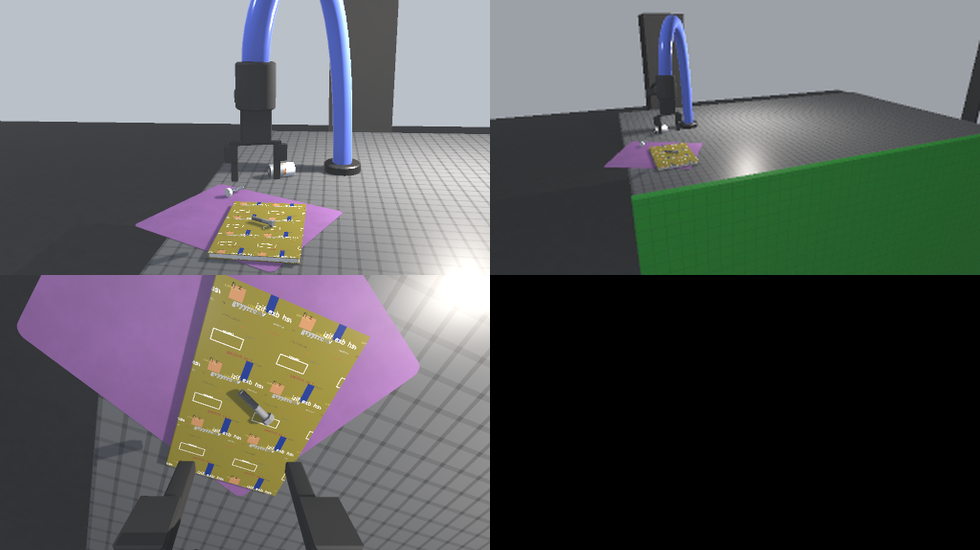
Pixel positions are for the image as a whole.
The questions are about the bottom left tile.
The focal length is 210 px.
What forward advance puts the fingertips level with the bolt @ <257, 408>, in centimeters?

7.8 cm

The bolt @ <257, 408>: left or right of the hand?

Right

